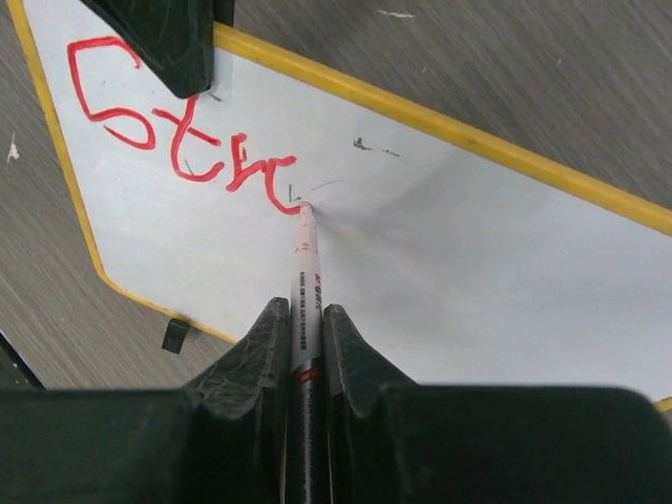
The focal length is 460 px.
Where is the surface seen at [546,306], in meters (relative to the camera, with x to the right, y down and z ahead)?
(0.084, 0.022, 0.184)

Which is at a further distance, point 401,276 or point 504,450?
point 401,276

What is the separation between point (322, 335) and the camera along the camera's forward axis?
0.13 meters

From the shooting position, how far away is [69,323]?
1.090 ft

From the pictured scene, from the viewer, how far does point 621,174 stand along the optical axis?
1.026 feet

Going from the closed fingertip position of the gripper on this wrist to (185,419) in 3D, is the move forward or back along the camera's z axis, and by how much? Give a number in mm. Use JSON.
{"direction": "back", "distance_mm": 110}

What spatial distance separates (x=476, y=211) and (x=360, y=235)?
0.05 m

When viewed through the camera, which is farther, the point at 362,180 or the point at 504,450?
the point at 362,180

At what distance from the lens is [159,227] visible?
0.739 feet

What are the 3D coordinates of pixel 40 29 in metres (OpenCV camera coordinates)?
(-0.104, -0.078, 0.155)

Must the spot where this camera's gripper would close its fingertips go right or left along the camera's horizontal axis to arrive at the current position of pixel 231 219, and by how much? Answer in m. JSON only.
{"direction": "left", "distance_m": 0.038}

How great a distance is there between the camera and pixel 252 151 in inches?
6.62

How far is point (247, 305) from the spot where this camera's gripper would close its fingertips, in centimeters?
11.5

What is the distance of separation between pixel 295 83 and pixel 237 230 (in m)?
0.09

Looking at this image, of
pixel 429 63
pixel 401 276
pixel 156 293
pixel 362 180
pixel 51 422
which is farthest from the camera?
pixel 429 63

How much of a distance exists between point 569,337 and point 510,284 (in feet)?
0.13

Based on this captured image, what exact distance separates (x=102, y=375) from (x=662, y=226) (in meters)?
0.35

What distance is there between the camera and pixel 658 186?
312 millimetres

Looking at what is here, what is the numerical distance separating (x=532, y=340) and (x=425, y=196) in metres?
0.09

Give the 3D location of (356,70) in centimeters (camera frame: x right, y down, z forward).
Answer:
(1.4, -12.4, 31.3)

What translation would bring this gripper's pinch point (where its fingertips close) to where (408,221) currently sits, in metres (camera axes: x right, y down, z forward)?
(0.037, -0.032, 0.023)

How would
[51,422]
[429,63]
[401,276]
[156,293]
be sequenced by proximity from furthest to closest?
1. [429,63]
2. [156,293]
3. [401,276]
4. [51,422]

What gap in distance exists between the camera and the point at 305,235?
0.527ft

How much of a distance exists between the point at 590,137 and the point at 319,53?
192 millimetres

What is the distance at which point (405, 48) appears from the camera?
0.31 m

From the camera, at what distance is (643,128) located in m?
0.31

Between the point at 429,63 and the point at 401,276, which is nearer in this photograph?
the point at 401,276
